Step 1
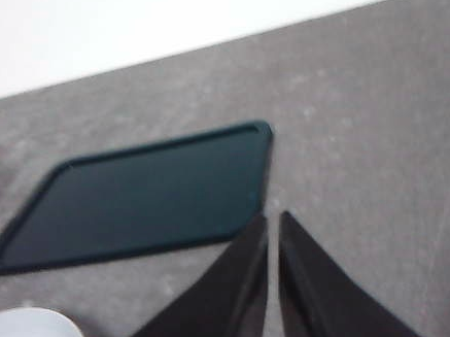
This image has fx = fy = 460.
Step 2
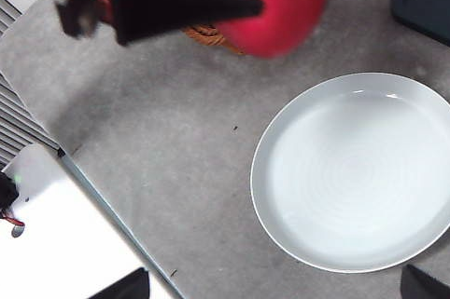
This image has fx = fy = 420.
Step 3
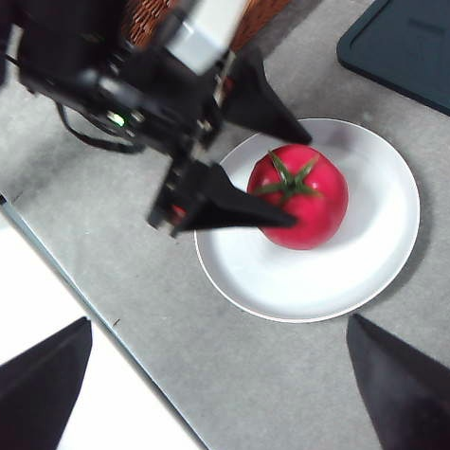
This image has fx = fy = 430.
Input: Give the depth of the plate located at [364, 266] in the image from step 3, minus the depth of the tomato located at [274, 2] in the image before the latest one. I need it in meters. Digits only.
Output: 0.076
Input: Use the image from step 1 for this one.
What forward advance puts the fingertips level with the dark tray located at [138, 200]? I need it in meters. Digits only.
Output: 0.281
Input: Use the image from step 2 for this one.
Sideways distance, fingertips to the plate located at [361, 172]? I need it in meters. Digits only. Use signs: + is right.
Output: 0.075
